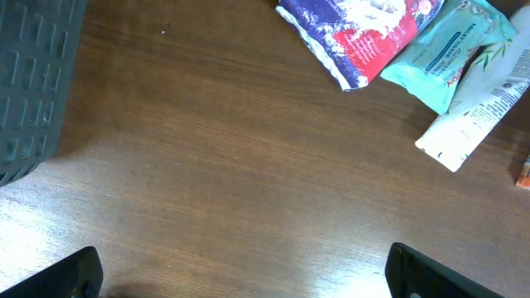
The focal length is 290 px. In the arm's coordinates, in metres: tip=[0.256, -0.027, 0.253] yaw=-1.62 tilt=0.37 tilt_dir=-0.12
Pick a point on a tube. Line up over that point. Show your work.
Tube: pixel (493, 86)
Where the gripper would land: (238, 168)
Offset right in the image ~ 0.280 m
Offset up in the image ~ 0.099 m
Image right, in the arm's axes = (cos(yaw), sin(yaw)) = (cos(-1.62), sin(-1.62)) = (-0.049, -0.999)
Image up, in the arm's axes = (-sin(yaw), cos(yaw)) = (0.999, -0.049)
Move = offset right * image right + offset up * image up = 0.280 * (-0.049, -0.999) + 0.099 * (0.999, -0.049) = (0.085, -0.285) m
Target = tip + move = (0.256, -0.027) + (0.085, -0.285) = (0.341, -0.312) m
Length of the move = sqrt(0.085**2 + (-0.285)**2) = 0.297 m
Lined up already (within 0.02 m)? 0.297 >= 0.02, so no
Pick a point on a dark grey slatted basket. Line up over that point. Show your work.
Dark grey slatted basket: pixel (19, 30)
Where the gripper would land: (238, 168)
Offset right in the image ~ -0.176 m
Offset up in the image ~ 0.121 m
Image right, in the arm's axes = (cos(yaw), sin(yaw)) = (cos(-1.62), sin(-1.62)) = (-0.049, -0.999)
Image up, in the arm's axes = (-sin(yaw), cos(yaw)) = (0.999, -0.049)
Move = offset right * image right + offset up * image up = -0.176 * (-0.049, -0.999) + 0.121 * (0.999, -0.049) = (0.130, 0.170) m
Target = tip + move = (0.256, -0.027) + (0.130, 0.170) = (0.386, 0.143) m
Length of the move = sqrt(0.130**2 + 0.170**2) = 0.214 m
Lined up already (within 0.02 m)? 0.214 >= 0.02, so no
